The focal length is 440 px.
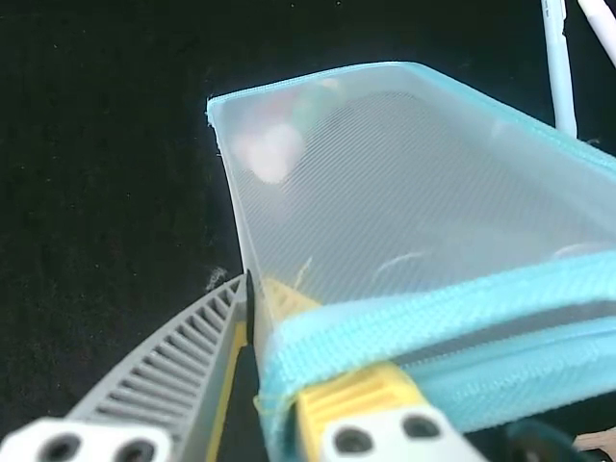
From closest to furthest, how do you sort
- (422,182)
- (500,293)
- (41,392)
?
(500,293), (422,182), (41,392)

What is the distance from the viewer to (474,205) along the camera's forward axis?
17.9 centimetres

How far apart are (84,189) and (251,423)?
6.72 inches

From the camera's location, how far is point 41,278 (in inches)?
10.24

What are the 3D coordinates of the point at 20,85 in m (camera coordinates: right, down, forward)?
(-0.166, -0.084, 0.264)

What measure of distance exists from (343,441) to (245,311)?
57 millimetres

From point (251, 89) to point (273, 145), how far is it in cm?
4.9

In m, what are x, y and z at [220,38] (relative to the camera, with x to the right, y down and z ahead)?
(-0.046, -0.114, 0.268)

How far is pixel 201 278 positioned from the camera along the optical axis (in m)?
0.261

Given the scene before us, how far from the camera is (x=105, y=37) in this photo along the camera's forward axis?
0.873 feet

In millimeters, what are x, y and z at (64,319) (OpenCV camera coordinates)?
(-137, 56, 259)

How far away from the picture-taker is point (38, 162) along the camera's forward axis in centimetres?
26.2

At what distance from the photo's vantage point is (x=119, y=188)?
0.261 metres

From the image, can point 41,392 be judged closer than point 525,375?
No

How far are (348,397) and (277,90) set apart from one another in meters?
0.215

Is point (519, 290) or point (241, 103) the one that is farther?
point (241, 103)

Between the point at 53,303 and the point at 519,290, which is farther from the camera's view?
the point at 53,303

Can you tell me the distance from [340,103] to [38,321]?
218 mm

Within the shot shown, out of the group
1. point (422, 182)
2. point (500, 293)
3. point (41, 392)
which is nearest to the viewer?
point (500, 293)

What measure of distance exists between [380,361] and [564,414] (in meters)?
0.245

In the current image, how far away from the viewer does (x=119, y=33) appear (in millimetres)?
266

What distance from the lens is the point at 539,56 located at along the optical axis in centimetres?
27.4

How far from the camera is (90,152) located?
10.31 inches
